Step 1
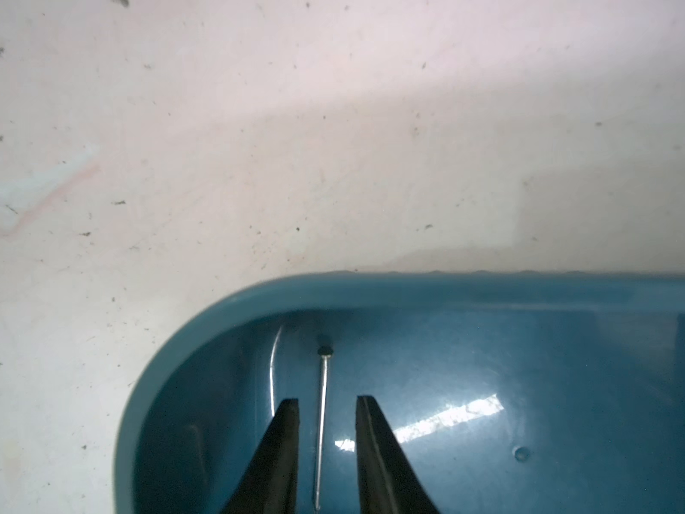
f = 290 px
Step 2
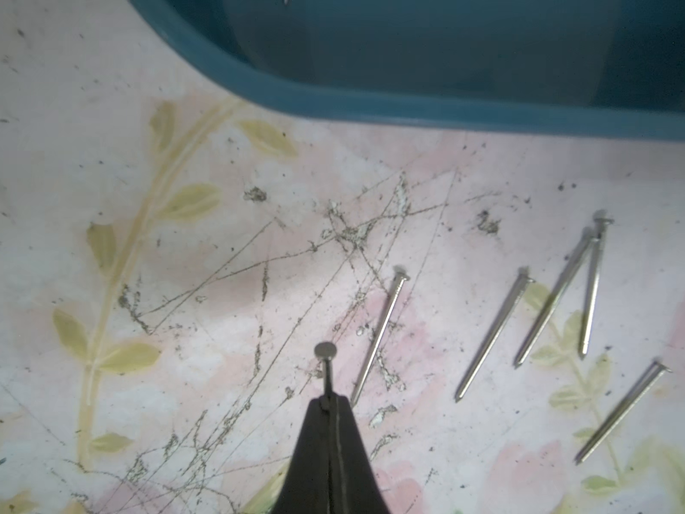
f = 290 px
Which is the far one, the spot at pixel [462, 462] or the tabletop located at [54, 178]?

the spot at pixel [462, 462]

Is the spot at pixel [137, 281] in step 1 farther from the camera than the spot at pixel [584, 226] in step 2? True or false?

false

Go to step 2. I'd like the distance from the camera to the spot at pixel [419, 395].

around 0.16 m

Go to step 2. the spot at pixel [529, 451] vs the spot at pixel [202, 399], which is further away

the spot at pixel [529, 451]

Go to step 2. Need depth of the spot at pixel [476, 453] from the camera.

around 0.18 m

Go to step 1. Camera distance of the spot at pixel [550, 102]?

around 0.11 m

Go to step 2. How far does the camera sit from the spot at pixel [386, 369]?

around 0.16 m

